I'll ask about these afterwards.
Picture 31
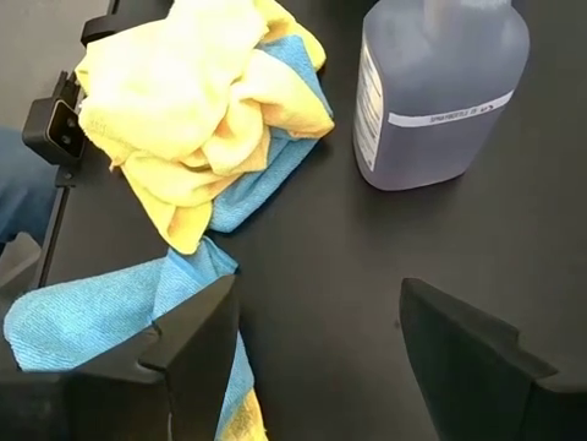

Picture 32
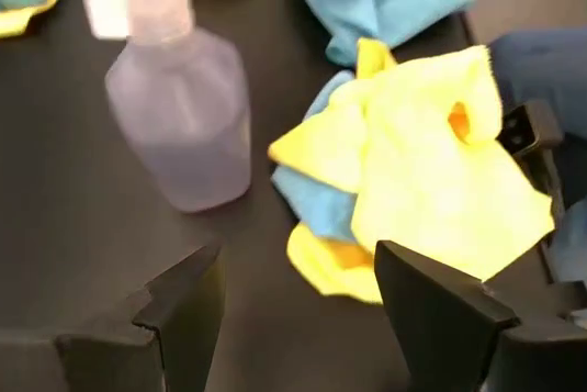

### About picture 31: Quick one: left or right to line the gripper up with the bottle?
right

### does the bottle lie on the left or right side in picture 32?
left

